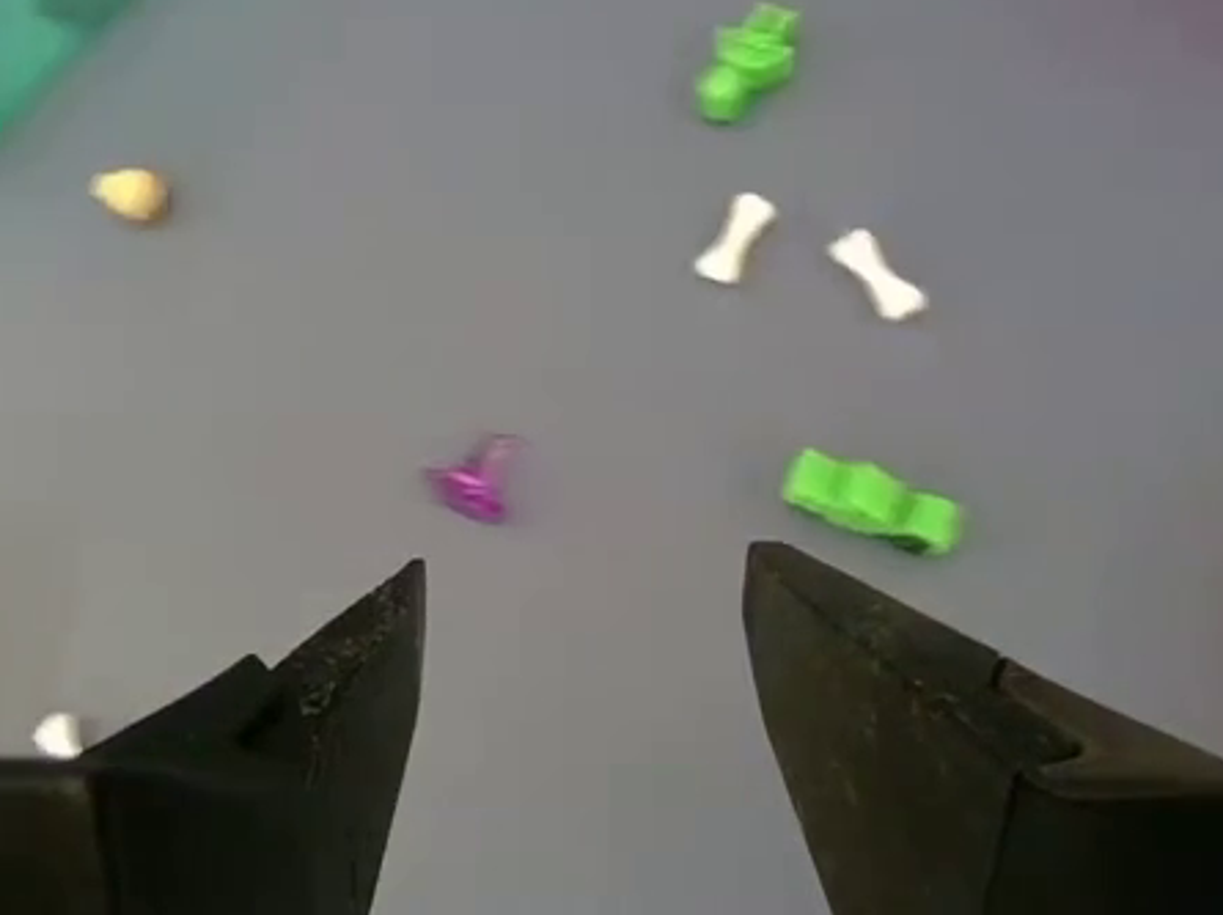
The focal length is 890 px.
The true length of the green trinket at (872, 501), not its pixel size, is 1.4 inches.
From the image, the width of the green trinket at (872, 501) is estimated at 0.6 inches.
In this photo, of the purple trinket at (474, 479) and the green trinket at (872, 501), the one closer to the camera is the green trinket.
